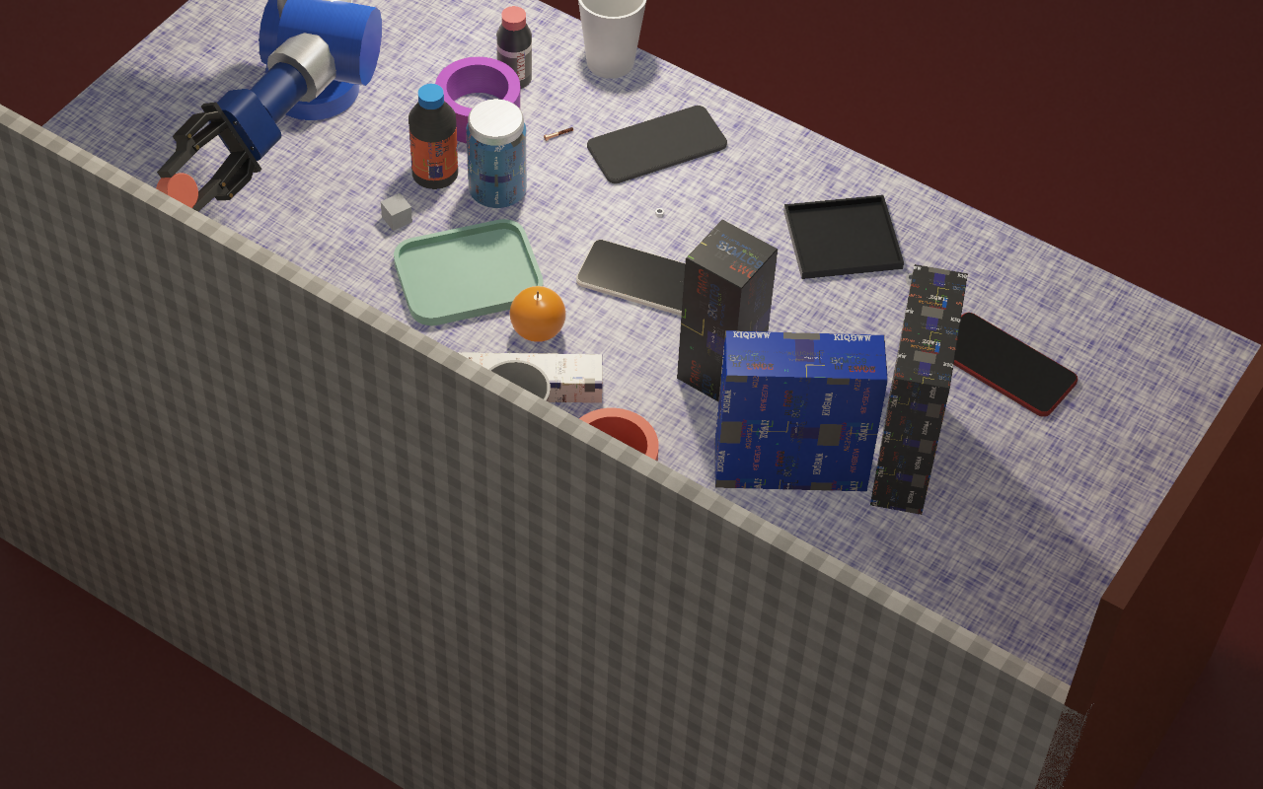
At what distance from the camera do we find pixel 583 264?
8.870 ft

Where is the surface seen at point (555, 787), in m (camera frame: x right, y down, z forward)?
(-0.090, 0.460, 2.708)

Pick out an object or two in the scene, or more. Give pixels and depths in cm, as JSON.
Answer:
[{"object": "box", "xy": [722, 301], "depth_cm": 246.2}, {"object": "phone", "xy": [656, 144], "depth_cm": 282.7}]

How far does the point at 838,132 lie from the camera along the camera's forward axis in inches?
146.81

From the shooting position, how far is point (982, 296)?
2.70m

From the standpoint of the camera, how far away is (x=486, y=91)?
2.88 m

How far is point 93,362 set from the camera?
8.671 ft

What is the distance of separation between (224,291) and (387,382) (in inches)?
8.12

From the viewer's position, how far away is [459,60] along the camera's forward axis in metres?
2.85

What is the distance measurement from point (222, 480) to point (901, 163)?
4.749 feet

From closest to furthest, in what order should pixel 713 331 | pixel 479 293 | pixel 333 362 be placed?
pixel 333 362
pixel 713 331
pixel 479 293

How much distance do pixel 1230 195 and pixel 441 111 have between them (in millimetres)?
1519

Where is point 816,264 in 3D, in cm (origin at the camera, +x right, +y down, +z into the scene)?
(21.8, -15.3, 272.1)

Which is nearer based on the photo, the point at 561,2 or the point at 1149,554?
the point at 1149,554

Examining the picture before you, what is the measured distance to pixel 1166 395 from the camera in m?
2.62

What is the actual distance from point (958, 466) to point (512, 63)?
76.8cm

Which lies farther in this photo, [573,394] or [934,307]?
[573,394]

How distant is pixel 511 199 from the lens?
2.75m
